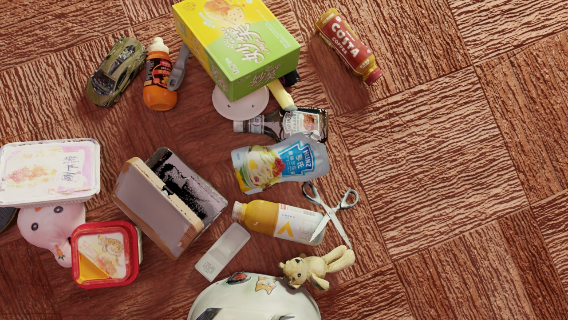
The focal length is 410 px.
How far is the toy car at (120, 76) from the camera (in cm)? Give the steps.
Edge pixels: (139, 41), (92, 103)
Physical size ≈ 15.8 cm
Size in the image = √((139 - 92)² + (103 - 41)²) = 78 px
Depth = focal length · physical size / size in the image = 410 · 15.8 / 78 = 83.1 cm
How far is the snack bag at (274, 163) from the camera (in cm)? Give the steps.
Edge pixels: (235, 174), (326, 150)
Physical size ≈ 19.1 cm
Size in the image = √((326 - 235)² + (174 - 150)²) = 94 px
Depth = focal length · physical size / size in the image = 410 · 19.1 / 94 = 83.3 cm
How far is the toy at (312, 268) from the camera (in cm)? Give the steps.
Edge pixels: (282, 271), (355, 257)
Physical size ≈ 14.8 cm
Size in the image = √((355 - 282)² + (271 - 257)²) = 74 px
Depth = focal length · physical size / size in the image = 410 · 14.8 / 74 = 82.0 cm
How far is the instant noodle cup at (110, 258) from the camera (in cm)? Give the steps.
Edge pixels: (71, 254), (139, 254)
Physical size ≈ 12.8 cm
Size in the image = 139 - 71 = 68 px
Depth = focal length · physical size / size in the image = 410 · 12.8 / 68 = 77.2 cm
